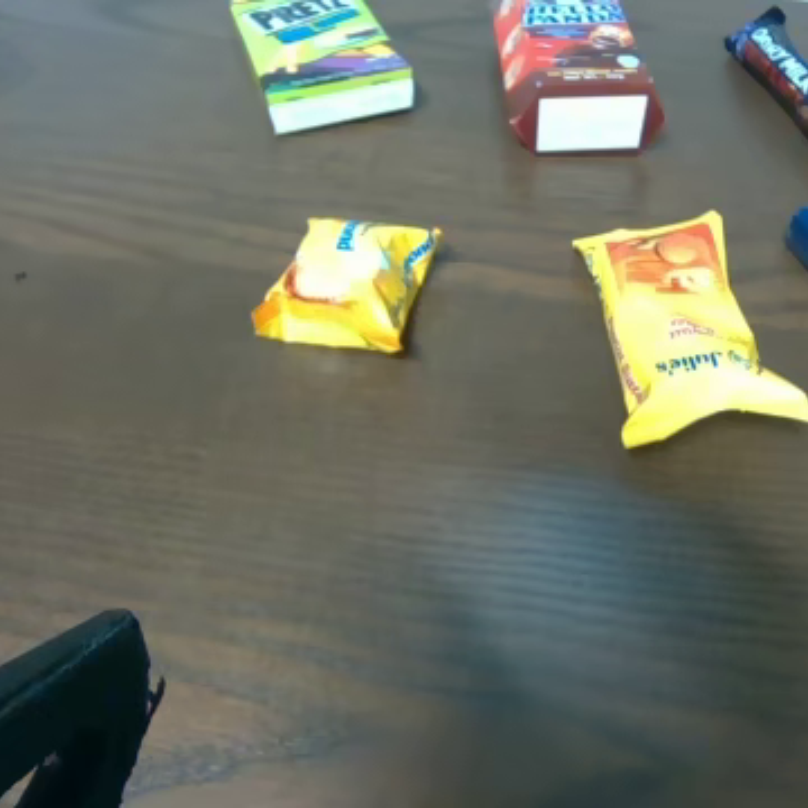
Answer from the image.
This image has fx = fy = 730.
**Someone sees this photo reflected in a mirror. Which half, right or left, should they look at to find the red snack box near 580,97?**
left

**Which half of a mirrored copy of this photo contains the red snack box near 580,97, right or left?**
left

